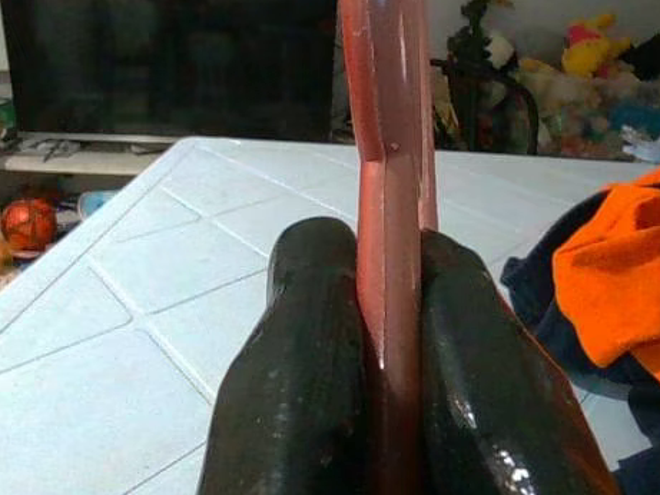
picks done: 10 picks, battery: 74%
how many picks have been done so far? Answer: 10 picks
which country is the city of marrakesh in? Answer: morocco
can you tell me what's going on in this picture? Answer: two dark gripper fingers are holding a long pinkish object over a white table, with orange and dark cloth to the right and a dark screen and a pile of toys in the background.
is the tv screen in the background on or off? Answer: it looks off
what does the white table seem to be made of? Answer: it looks like it's made of plastic.
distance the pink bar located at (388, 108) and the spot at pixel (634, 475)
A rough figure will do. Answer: About 0.19 metres
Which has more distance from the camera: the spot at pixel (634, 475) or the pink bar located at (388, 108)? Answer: The spot at pixel (634, 475)
